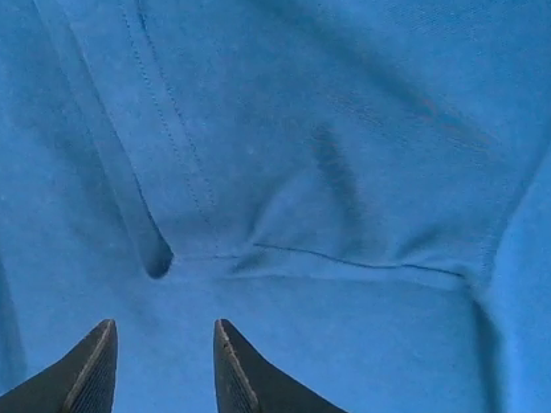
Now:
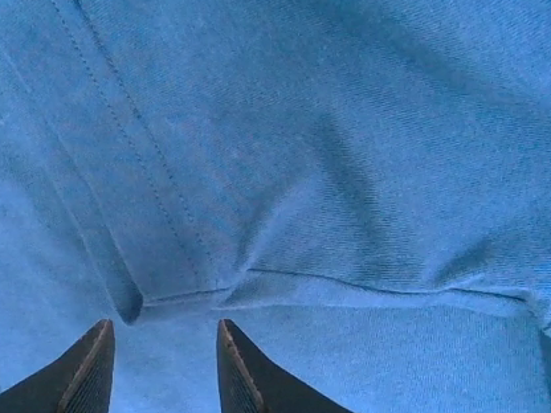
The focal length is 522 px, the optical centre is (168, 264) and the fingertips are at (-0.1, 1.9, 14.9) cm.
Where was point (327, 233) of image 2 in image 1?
[317, 217]
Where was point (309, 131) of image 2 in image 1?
[309, 136]
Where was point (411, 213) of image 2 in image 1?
[382, 202]
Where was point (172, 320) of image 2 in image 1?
[193, 279]
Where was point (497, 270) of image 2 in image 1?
[443, 248]
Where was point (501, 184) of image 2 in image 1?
[448, 185]
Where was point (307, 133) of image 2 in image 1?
[308, 137]
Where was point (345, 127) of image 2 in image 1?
[337, 134]
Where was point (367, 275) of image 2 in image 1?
[345, 252]
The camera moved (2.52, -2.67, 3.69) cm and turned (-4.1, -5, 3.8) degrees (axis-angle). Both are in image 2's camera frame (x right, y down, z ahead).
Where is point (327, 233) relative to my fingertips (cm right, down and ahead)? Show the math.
Same point in image 1: (317, 217)
Lens distortion: small
With the camera's turn undone = (317, 217) rotated by (4.1, 5, -3.8) degrees = (365, 165)
Parallax in y = 165 − 233 = -68 px
Pixels from centre = 165 − 264 = -99 px
Depth = (focal length × move down − pixels from centre × move ahead) ÷ parallax = (522 × (-2.67) − (-99) × 3.69) ÷ (-68) = (-1393.74 − (-365.31)) ÷ (-68) = -1028.43 ÷ (-68) = 15.1 cm
Right of the camera = (x − centre x) × depth ÷ focal length = (327 − 168) × 15.1 ÷ 522 = 4.6 cm
Down from the camera = (y − centre y) × depth ÷ focal length = (233 − 264) × 15.1 ÷ 522 = -0.9 cm
Offset = (right, down, depth) − fingertips = (4.6, -0.9, 15.1) − (-0.1, 1.9, 14.9) = (4.7, -2.8, 0.2) cm
Is that point where the fingertips would close? no
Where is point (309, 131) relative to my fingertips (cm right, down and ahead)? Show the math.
Same point in image 1: (309, 136)
Lens distortion: small
With the camera's turn undone = (309, 136) rotated by (4.1, 5, -3.8) degrees = (352, 80)
Parallax in y = 80 − 131 = -51 px
Pixels from centre = 80 − 264 = -184 px
Depth = (focal length × move down − pixels from centre × move ahead) ÷ parallax = (522 × (-2.67) − (-184) × 3.69) ÷ (-51) = (-1393.74 − (-678.96)) ÷ (-51) = -714.78 ÷ (-51) = 14.0 cm
Right of the camera = (x − centre x) × depth ÷ focal length = (309 − 168) × 14.0 ÷ 522 = 3.8 cm
Down from the camera = (y − centre y) × depth ÷ focal length = (131 − 264) × 14.0 ÷ 522 = -3.6 cm
Offset = (right, down, depth) − fingertips = (3.8, -3.6, 14.0) − (-0.1, 1.9, 14.9) = (3.9, -5.5, -0.9) cm
Is that point where the fingertips would close? no
